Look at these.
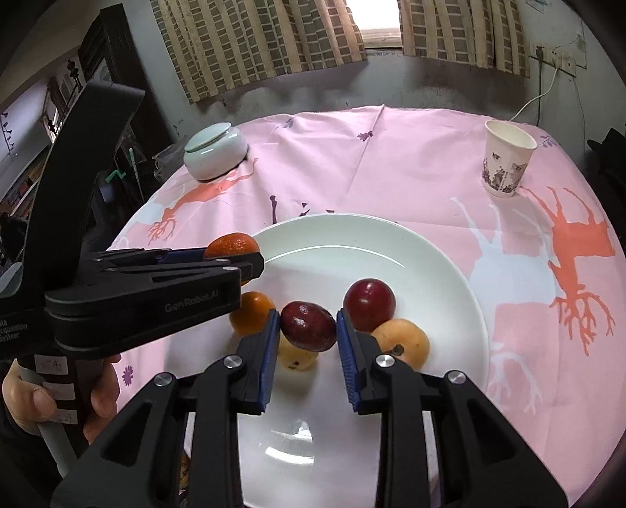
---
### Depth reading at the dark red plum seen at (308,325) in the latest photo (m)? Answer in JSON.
{"answer_m": 0.113}

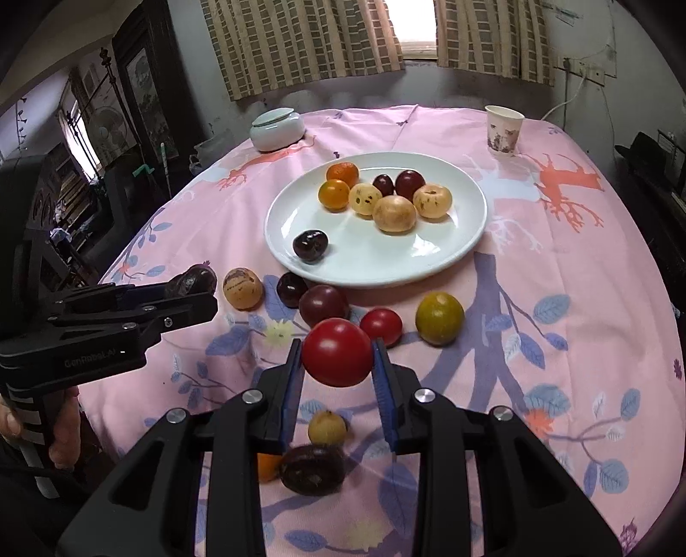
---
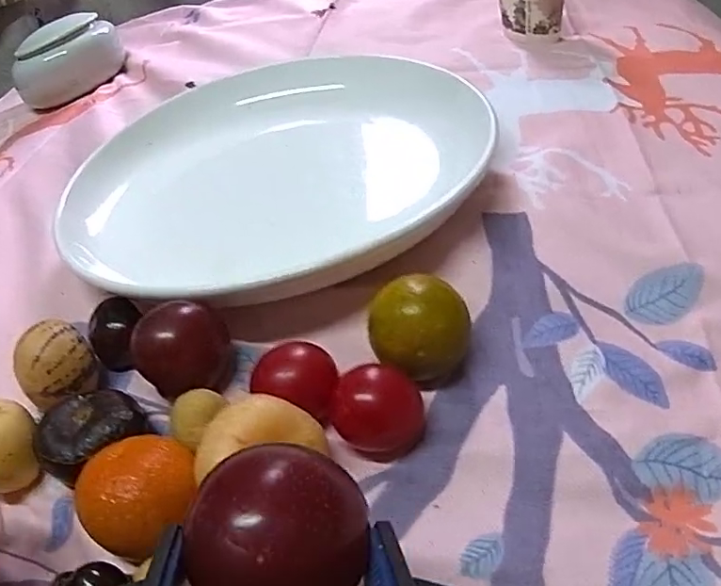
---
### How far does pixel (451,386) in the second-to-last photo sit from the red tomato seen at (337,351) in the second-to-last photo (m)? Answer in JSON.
{"answer_m": 0.117}

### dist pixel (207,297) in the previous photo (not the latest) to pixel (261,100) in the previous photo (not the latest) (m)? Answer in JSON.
{"answer_m": 1.458}

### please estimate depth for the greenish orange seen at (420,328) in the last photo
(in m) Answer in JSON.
{"answer_m": 0.202}

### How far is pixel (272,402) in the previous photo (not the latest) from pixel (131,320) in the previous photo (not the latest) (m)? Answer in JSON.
{"answer_m": 0.085}

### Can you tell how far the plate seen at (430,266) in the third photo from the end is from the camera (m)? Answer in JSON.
{"answer_m": 0.178}

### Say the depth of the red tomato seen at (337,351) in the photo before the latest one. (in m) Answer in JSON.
{"answer_m": 0.103}

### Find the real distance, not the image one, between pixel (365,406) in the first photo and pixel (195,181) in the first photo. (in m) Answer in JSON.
{"answer_m": 0.527}

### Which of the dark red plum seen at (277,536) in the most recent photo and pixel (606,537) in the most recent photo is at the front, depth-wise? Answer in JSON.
{"answer": "dark red plum seen at (277,536) in the most recent photo"}

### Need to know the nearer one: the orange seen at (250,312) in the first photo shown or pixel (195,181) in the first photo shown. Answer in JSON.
{"answer": "orange seen at (250,312) in the first photo shown"}

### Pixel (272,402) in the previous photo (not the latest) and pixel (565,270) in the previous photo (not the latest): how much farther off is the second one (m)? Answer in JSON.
{"answer_m": 0.123}

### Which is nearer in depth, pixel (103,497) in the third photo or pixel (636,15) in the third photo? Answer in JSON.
{"answer": "pixel (103,497) in the third photo"}

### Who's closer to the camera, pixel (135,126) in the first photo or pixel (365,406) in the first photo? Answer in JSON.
{"answer": "pixel (365,406) in the first photo"}

